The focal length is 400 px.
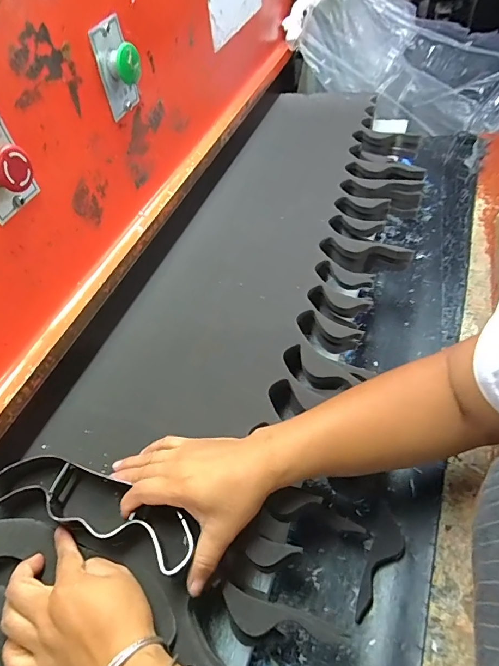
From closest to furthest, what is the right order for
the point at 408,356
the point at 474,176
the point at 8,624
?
the point at 8,624
the point at 408,356
the point at 474,176

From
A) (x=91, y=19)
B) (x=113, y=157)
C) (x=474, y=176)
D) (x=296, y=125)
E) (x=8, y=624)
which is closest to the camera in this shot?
(x=8, y=624)

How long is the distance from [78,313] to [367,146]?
65.7 centimetres

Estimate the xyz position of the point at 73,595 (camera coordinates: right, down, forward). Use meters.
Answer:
(-0.138, 0.206, 0.288)

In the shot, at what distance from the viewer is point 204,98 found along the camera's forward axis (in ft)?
2.140

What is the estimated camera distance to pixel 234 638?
1.160 ft

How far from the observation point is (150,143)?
558 mm

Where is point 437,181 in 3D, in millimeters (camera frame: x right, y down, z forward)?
(366, -298, 852)

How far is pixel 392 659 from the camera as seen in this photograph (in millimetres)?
361

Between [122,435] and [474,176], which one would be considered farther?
[474,176]

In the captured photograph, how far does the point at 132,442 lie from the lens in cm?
41.6

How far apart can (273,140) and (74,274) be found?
647 mm

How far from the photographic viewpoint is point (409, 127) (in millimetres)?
997

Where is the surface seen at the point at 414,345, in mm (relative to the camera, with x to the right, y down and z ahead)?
(229, 21, 595)

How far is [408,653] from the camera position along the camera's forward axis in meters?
0.360

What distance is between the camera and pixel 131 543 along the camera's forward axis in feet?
1.201

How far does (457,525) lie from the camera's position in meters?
0.429

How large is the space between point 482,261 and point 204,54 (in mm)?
553

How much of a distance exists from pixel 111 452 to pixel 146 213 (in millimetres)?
341

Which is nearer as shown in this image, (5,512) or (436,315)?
(5,512)

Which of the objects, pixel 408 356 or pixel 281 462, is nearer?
pixel 281 462

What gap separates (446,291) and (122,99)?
53.0 cm

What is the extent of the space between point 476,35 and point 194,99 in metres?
0.734
